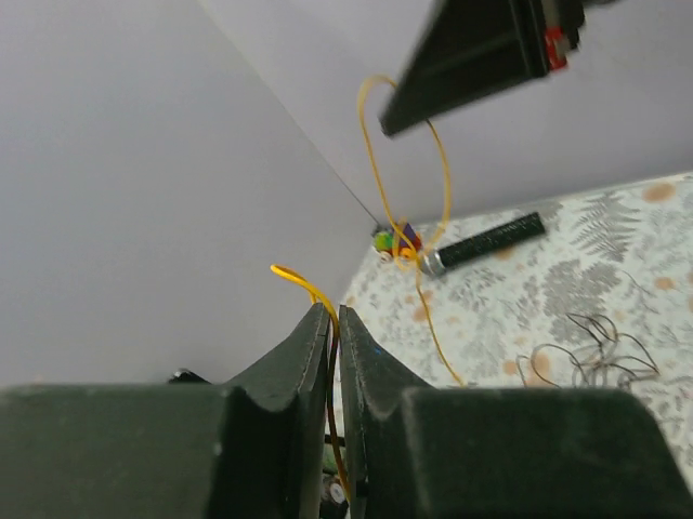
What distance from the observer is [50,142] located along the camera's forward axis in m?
0.626

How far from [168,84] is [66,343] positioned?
469 mm

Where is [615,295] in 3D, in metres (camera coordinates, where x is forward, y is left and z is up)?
(0.570, -0.377, -0.044)

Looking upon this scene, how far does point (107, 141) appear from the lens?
2.233 ft

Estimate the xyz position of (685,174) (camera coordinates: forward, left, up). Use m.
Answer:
(0.647, -0.536, 0.137)

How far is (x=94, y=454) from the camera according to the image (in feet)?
0.100

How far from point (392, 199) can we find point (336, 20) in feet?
1.364

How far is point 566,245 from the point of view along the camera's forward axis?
67.7 centimetres

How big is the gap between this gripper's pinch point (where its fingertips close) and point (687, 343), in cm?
52.3

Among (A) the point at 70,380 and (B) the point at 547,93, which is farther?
(B) the point at 547,93

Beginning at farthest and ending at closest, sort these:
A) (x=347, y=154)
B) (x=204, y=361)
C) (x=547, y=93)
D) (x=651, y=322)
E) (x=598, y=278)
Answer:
(x=347, y=154) → (x=204, y=361) → (x=547, y=93) → (x=598, y=278) → (x=651, y=322)

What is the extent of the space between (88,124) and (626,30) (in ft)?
2.598

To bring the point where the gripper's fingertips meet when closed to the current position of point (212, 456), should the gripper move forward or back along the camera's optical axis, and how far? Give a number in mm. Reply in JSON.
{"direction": "back", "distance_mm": 115}

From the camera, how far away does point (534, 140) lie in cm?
73.5

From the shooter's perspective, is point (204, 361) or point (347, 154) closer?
point (204, 361)

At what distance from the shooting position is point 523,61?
213 millimetres

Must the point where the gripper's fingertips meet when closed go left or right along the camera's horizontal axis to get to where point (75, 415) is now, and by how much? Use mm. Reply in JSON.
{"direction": "left", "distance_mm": 19}

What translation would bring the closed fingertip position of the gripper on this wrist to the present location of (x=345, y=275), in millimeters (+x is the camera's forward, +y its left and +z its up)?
(860, -20, -10)

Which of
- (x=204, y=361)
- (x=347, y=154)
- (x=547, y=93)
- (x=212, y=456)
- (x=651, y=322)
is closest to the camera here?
(x=212, y=456)

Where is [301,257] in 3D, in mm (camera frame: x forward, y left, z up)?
(926, 79, 12)

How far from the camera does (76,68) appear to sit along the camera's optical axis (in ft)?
2.157

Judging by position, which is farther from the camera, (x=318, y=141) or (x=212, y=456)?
(x=318, y=141)

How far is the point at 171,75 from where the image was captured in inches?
30.00

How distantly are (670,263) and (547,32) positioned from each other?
0.503 m

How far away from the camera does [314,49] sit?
781 millimetres

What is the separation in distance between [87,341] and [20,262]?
145 millimetres

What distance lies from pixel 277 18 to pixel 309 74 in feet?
0.366
